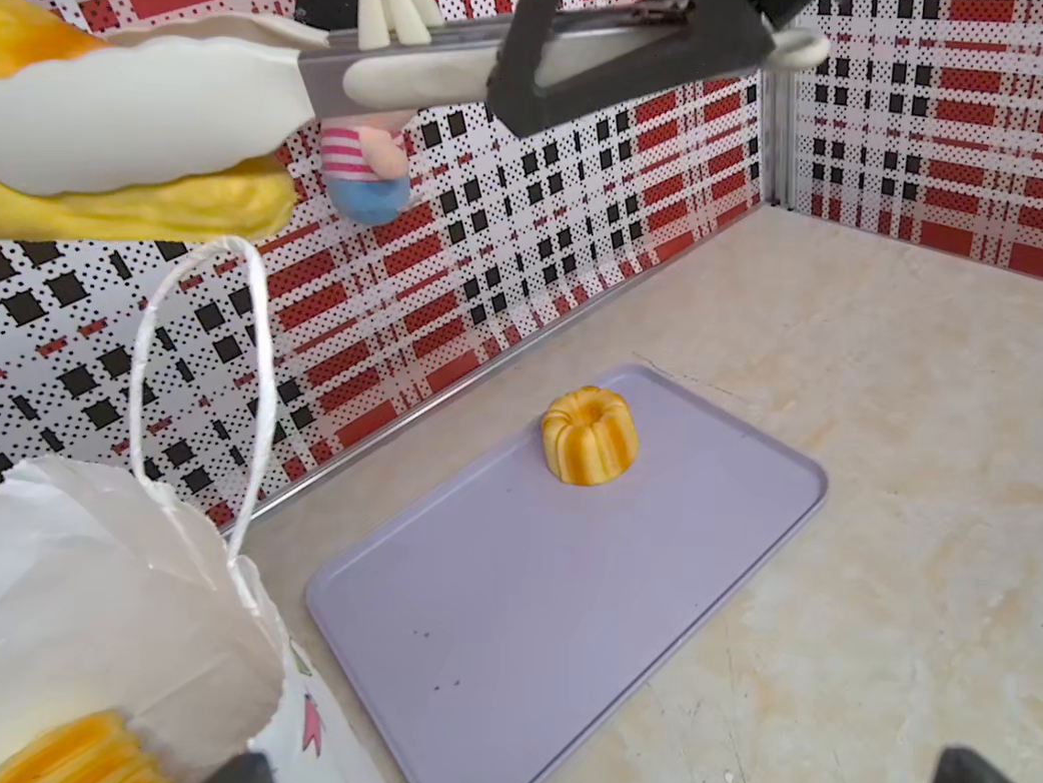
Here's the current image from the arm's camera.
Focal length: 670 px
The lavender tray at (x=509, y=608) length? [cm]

38.0

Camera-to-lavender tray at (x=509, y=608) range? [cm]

51.8

